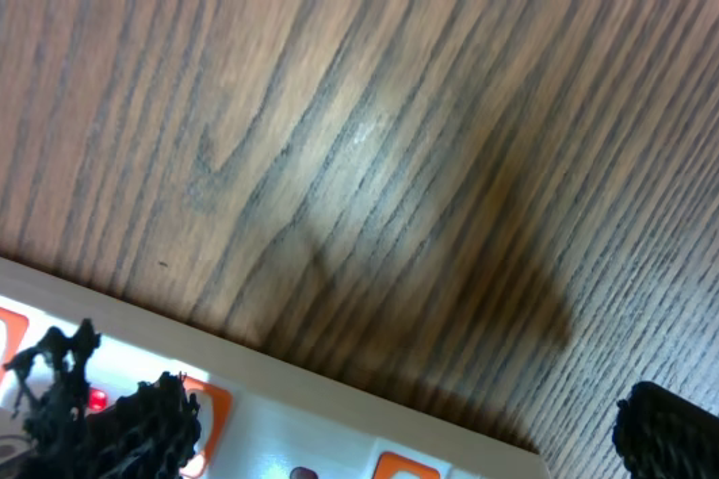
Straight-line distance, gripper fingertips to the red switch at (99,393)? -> 7.7 centimetres
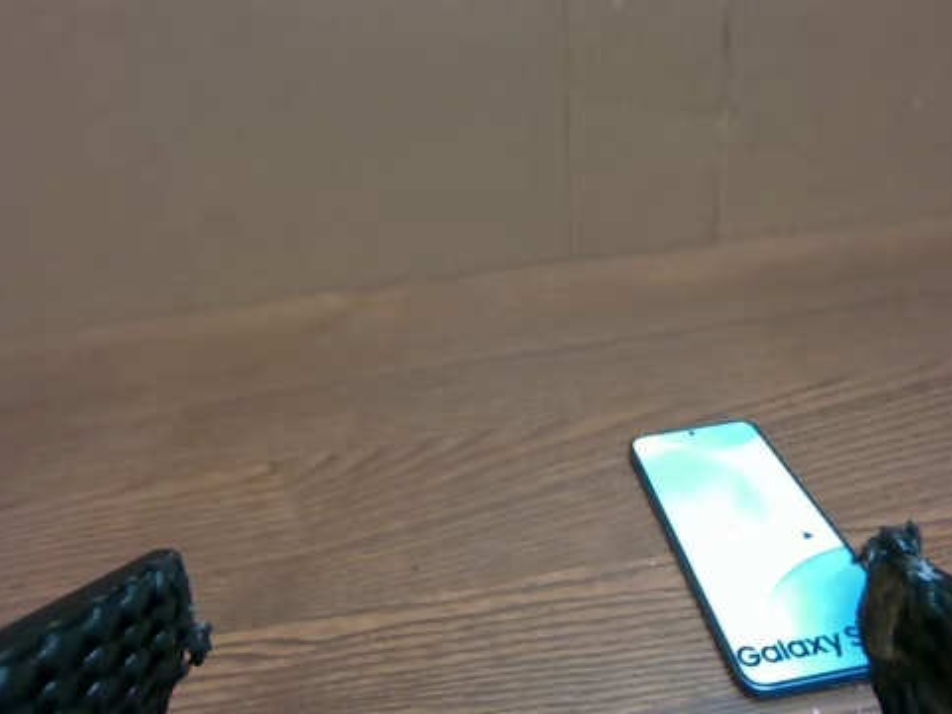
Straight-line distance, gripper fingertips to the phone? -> 22.6 centimetres
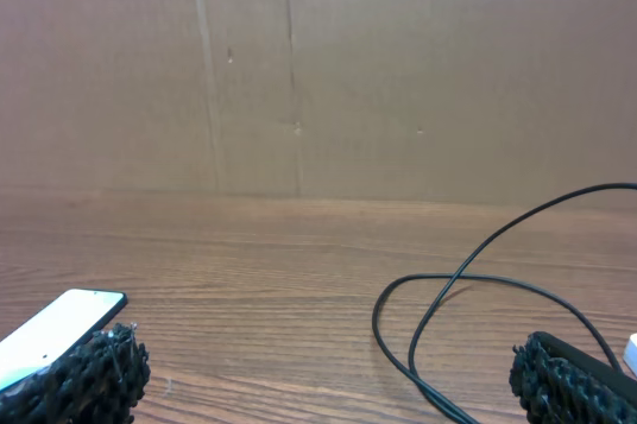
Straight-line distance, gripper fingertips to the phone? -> 38.3 centimetres
